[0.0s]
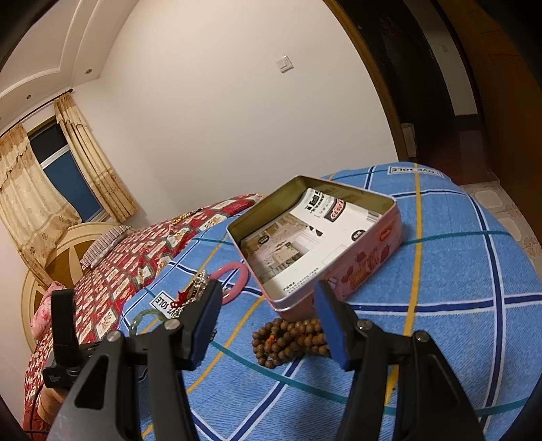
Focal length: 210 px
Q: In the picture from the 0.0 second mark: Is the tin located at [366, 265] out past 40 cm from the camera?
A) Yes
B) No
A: B) No
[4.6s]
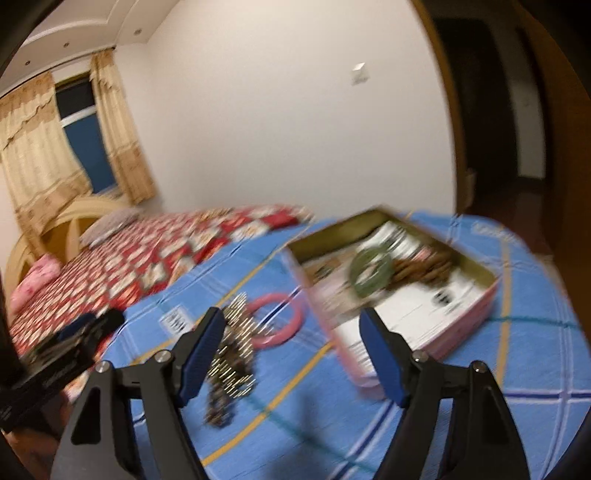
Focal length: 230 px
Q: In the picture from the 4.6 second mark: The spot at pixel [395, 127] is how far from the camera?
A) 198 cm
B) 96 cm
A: B) 96 cm
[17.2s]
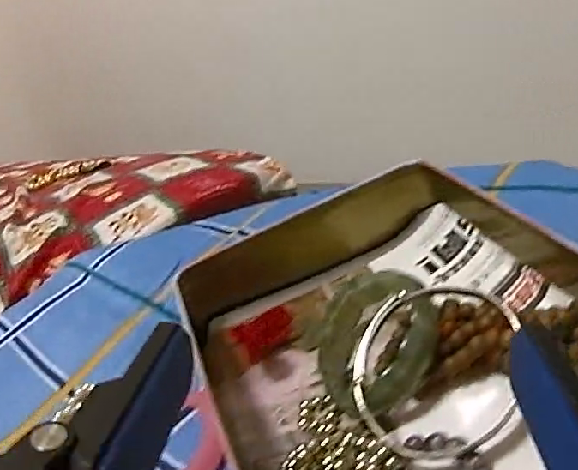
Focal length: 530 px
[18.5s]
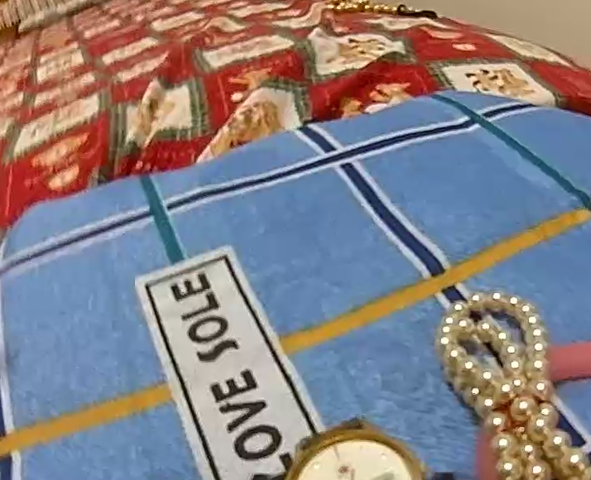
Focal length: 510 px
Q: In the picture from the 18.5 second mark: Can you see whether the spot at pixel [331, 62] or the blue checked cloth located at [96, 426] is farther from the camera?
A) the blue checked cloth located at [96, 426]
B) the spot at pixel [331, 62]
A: B) the spot at pixel [331, 62]
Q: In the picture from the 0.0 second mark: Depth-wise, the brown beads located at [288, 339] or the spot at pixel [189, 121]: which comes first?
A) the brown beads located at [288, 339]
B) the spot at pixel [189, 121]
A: A) the brown beads located at [288, 339]
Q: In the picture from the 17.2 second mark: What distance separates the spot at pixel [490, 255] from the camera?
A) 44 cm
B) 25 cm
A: B) 25 cm
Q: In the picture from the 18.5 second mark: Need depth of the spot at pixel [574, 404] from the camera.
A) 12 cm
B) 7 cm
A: A) 12 cm
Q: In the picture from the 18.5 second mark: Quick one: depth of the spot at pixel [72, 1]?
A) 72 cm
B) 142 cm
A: B) 142 cm
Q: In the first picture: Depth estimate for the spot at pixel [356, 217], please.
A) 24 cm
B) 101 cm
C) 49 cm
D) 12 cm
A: A) 24 cm
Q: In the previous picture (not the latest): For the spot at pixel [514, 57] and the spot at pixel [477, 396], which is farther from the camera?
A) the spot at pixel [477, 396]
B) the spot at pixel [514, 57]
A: B) the spot at pixel [514, 57]
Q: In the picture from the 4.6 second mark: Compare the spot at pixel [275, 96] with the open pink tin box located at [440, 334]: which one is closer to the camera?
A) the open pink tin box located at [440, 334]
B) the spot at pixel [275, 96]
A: A) the open pink tin box located at [440, 334]
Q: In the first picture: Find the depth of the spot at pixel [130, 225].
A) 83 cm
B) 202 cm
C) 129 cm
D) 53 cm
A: B) 202 cm
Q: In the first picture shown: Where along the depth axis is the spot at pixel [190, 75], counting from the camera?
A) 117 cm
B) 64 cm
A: A) 117 cm
